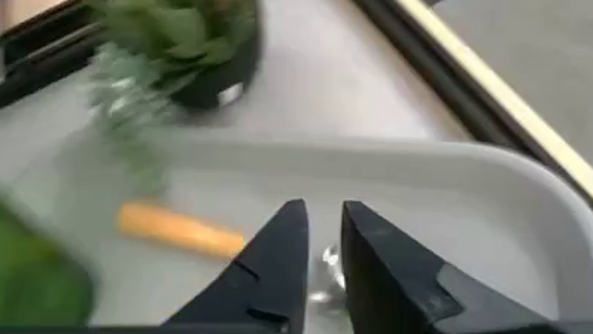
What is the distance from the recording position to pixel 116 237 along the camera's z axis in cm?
30.4

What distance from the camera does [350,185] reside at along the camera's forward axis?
28.7 centimetres

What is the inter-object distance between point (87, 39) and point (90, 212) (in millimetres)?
153

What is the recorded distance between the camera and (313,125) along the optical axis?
0.314 meters

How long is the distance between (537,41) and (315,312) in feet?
4.231

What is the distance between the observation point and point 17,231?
0.218 m

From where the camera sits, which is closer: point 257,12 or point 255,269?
point 255,269

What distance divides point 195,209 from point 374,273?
235 millimetres

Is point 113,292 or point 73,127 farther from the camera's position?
point 73,127

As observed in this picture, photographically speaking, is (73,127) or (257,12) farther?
(73,127)

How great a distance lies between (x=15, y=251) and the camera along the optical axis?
0.709 feet

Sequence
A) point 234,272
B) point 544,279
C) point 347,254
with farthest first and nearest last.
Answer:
point 544,279 > point 347,254 > point 234,272

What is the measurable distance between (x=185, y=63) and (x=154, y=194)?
91mm

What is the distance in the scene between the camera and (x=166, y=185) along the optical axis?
0.314 metres

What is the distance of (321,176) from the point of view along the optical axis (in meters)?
0.292

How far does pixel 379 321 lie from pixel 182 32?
21.9 cm

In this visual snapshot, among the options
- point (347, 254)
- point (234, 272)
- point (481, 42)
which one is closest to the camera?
point (234, 272)

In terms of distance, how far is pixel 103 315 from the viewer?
0.919ft

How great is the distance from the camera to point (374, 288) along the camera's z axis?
0.080m

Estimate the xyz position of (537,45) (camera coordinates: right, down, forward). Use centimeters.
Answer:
(64.6, -32.7, 129.2)

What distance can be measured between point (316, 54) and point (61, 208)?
204 millimetres

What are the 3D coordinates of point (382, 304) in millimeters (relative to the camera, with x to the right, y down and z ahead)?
(13, 21, 77)

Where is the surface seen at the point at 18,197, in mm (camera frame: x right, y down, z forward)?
(-193, 21, 332)
